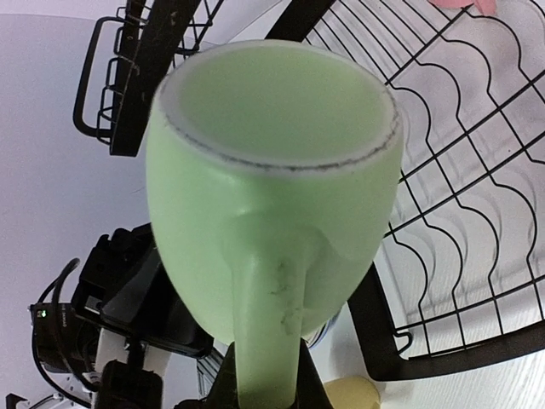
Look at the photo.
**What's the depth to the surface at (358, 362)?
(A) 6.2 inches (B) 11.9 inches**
B

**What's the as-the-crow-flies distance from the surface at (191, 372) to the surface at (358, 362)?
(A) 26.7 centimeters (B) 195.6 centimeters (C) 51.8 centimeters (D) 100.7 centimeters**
C

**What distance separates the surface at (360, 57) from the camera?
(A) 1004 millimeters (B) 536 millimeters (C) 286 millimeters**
C

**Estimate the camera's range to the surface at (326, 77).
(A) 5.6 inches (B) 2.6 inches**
B

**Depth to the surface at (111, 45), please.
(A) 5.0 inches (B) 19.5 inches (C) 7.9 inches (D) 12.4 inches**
B

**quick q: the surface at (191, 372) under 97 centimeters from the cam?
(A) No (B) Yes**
B

